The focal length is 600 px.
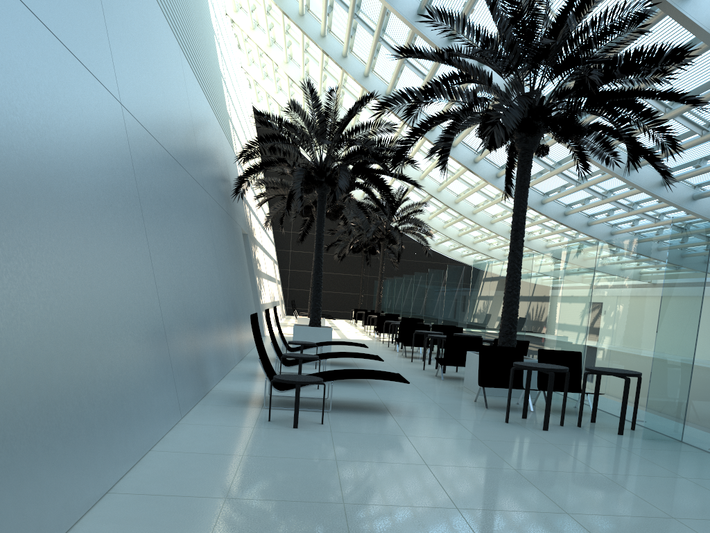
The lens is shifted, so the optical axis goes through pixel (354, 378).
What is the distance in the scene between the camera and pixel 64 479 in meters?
3.51

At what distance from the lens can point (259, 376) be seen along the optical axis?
10.3m

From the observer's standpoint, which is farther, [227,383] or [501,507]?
[227,383]

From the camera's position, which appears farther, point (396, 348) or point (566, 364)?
point (396, 348)

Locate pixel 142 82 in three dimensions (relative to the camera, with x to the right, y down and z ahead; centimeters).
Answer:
(-255, -356, 726)

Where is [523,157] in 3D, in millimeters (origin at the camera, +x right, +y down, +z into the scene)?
(2803, -3696, 10078)

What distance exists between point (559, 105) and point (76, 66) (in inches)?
356

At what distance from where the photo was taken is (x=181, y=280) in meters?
7.72

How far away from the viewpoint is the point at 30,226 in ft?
11.8

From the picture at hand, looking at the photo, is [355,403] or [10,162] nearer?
[10,162]

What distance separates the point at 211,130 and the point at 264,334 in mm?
7342

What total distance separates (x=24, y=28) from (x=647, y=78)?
9720mm

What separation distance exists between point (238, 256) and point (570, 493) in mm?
12122

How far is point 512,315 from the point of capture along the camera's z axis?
10366mm

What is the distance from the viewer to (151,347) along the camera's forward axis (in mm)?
5820

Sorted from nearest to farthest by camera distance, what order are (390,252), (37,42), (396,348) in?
1. (37,42)
2. (396,348)
3. (390,252)

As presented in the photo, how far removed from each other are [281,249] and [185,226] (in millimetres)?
31727

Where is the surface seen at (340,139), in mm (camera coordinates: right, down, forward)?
(-360, -6070, 15305)

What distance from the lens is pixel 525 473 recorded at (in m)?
5.42

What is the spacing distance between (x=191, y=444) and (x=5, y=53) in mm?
3262

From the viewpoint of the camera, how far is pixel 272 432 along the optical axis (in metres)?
6.30

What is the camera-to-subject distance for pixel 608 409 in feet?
30.1

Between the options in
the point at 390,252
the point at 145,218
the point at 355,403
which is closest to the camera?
the point at 145,218
